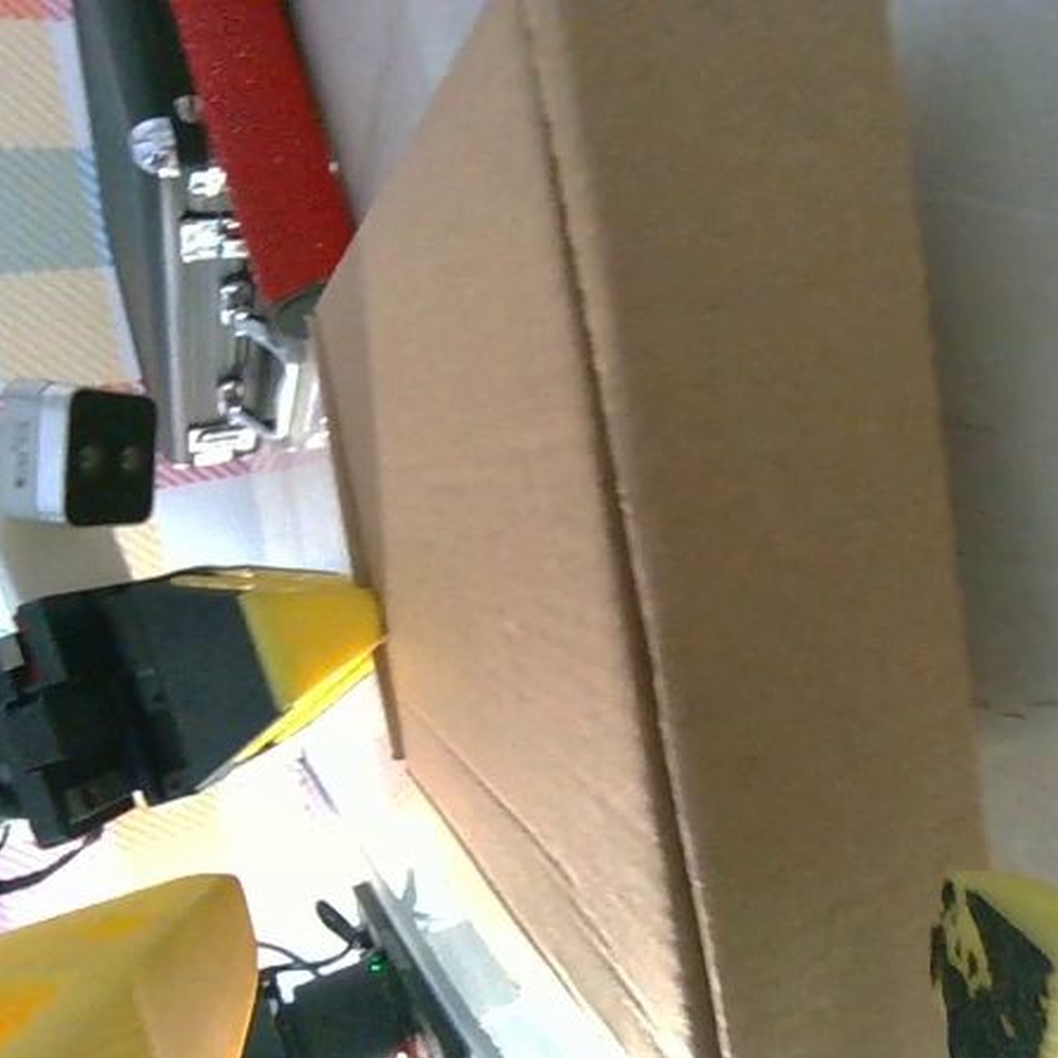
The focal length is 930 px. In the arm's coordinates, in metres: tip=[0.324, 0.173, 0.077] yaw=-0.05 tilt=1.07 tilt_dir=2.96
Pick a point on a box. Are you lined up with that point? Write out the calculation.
Box: at (635, 427)
Going straight down, the gripper lands at: (761, 854)
Error right in the image ~ -0.011 m
Error up in the image ~ 0.046 m
Image right, in the arm's axes = (cos(yaw), sin(yaw)) = (cos(-0.05), sin(-0.05)) = (0.999, -0.050)
Image up, in the arm's axes = (-sin(yaw), cos(yaw)) = (0.050, 0.999)
Move = error right * image right + error up * image up = -0.011 * (0.999, -0.050) + 0.046 * (0.050, 0.999) = (-0.009, 0.047) m
New position = tip + move = (0.324, 0.173) + (-0.009, 0.047) = (0.315, 0.220) m
Distance to move = sqrt((-0.009)**2 + 0.047**2) = 0.048 m
Lined up (within 0.02 m)? 0.048 >= 0.02, so no
